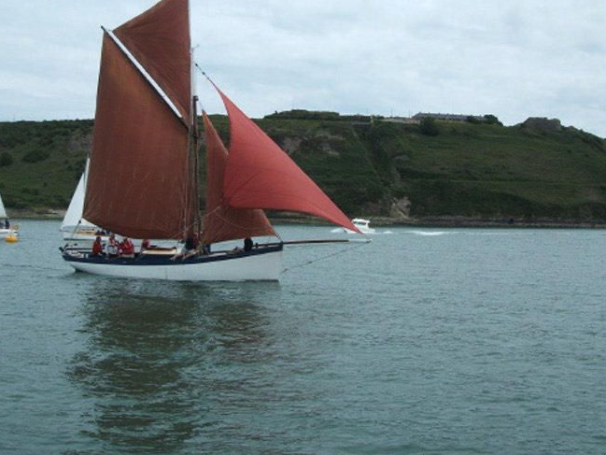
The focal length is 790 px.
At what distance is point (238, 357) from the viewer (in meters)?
23.3

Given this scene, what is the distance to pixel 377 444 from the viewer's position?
15815 millimetres

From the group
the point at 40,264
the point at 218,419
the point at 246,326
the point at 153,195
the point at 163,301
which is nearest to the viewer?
the point at 218,419

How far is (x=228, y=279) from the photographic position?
40.7 metres

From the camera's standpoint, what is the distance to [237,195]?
37.1 meters

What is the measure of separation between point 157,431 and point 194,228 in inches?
1031

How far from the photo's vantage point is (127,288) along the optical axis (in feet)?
130

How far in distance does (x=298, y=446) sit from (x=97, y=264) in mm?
30633

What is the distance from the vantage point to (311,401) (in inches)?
738

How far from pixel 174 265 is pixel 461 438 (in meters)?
26.2

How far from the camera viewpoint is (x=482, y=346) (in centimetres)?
2642

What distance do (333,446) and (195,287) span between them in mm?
24764

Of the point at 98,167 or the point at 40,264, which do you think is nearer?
the point at 98,167

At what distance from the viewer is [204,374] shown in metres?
21.1

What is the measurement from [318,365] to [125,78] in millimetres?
24589

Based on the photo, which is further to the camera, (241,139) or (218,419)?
(241,139)

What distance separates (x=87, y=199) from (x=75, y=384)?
26.1 m

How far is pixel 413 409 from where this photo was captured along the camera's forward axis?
1827cm

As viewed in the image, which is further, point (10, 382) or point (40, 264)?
point (40, 264)

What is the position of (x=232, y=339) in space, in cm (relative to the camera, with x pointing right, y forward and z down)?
(-231, 2605, 370)

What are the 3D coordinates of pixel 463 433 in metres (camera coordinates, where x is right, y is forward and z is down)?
(3.34, 16.63, 4.29)

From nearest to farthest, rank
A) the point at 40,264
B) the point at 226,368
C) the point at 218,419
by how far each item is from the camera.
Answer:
the point at 218,419 → the point at 226,368 → the point at 40,264

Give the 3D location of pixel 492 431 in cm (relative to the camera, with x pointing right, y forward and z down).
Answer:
(399, 1689, 429)
